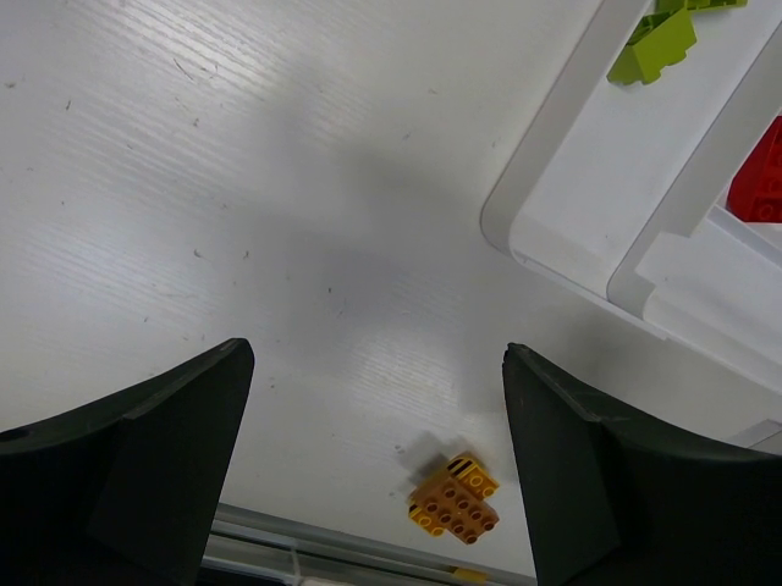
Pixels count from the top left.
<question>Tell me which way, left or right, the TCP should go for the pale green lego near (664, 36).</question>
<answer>Right.</answer>
